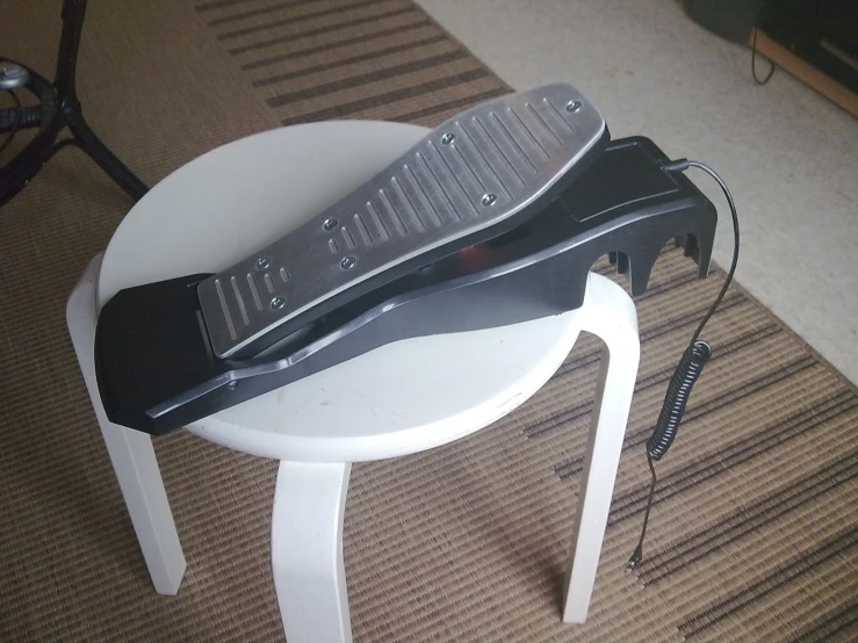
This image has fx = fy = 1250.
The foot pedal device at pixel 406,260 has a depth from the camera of 70.9 centimetres.
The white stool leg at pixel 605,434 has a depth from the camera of 81.8 centimetres.
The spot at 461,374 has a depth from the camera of 74.4 centimetres.
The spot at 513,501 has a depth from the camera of 106.8 centimetres.
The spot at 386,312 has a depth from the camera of 72.1 centimetres.
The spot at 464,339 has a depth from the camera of 76.1 centimetres.
